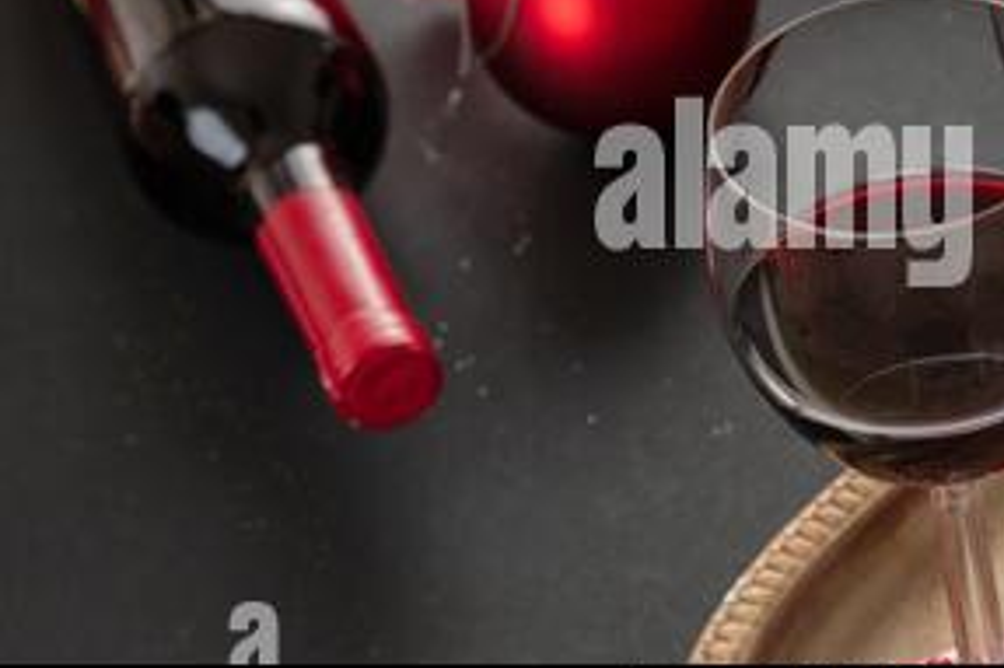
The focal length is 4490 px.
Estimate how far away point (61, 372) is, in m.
1.116
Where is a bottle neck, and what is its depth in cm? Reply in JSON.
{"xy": [341, 292], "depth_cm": 102.0}
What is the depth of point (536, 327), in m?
1.100
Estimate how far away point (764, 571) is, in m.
1.027
